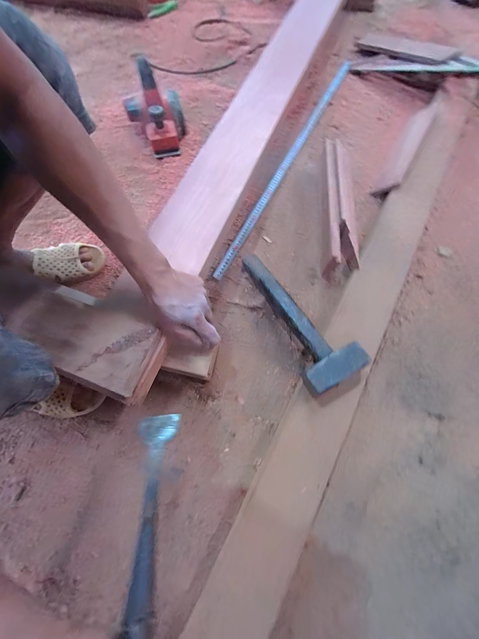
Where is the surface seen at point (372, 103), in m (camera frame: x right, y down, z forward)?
(0.432, -0.697, 0.779)

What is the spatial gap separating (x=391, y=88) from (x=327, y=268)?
0.744 m

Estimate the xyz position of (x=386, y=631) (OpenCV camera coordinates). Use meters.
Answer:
(0.228, 0.484, 0.374)

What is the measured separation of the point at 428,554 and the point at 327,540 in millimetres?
177

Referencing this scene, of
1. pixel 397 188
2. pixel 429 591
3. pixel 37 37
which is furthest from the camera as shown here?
pixel 397 188

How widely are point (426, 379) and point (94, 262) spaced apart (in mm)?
770

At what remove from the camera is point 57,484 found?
0.426m

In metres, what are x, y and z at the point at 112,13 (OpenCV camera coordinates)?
(-0.534, -1.285, 1.011)

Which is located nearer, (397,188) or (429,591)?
(429,591)

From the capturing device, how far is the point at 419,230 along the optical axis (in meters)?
0.601

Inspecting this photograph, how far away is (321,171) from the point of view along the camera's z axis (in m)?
0.672

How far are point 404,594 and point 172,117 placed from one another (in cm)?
113.0

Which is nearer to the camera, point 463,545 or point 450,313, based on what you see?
point 463,545

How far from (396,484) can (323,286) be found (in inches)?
16.09

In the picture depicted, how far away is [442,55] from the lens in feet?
2.407

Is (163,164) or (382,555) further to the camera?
(163,164)

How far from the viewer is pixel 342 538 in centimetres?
40.8

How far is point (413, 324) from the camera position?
543mm

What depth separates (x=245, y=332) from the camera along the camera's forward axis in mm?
527

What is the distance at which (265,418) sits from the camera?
465 millimetres

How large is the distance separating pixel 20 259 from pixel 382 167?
889 millimetres

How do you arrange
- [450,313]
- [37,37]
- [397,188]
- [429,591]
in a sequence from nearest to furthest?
[37,37]
[429,591]
[450,313]
[397,188]

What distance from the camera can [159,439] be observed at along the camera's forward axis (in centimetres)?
31.1
